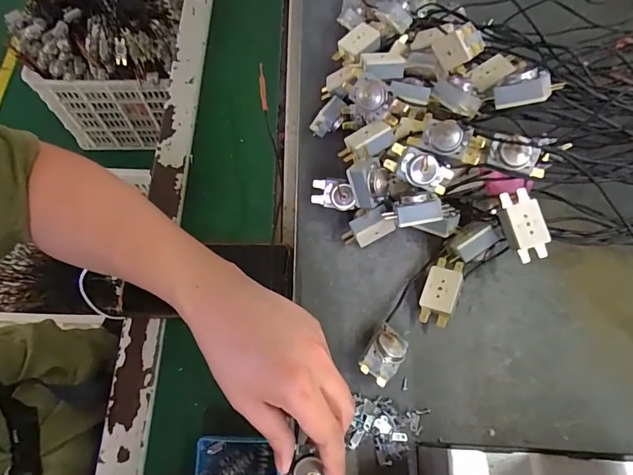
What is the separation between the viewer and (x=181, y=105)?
50.6 centimetres

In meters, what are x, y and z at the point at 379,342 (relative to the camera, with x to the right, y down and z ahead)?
(0.051, 0.084, 0.340)

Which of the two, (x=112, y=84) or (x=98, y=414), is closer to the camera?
(x=98, y=414)

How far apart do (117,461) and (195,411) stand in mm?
72

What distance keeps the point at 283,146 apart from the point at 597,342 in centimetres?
37.6

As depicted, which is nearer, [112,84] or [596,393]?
[596,393]

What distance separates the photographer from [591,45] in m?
0.479

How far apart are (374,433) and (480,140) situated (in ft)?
0.843

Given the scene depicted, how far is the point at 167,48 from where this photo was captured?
95.3cm

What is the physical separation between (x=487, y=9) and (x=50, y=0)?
3.502 feet

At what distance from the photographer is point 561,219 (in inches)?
15.41

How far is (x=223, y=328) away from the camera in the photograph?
267mm

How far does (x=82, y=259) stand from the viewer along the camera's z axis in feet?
1.089

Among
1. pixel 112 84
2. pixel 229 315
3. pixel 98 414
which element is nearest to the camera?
pixel 229 315

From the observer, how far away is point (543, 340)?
0.379 meters

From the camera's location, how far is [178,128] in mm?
493

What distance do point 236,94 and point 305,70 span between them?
0.290 ft

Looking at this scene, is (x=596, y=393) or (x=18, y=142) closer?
(x=18, y=142)

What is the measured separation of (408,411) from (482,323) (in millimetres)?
105

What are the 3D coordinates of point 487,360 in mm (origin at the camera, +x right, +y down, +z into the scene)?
(148, 107, 370)

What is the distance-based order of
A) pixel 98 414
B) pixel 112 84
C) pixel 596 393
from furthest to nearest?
pixel 112 84 > pixel 98 414 > pixel 596 393

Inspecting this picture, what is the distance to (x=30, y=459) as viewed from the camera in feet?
1.084

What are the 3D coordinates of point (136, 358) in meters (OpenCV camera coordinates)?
(-0.169, 0.113, 0.389)
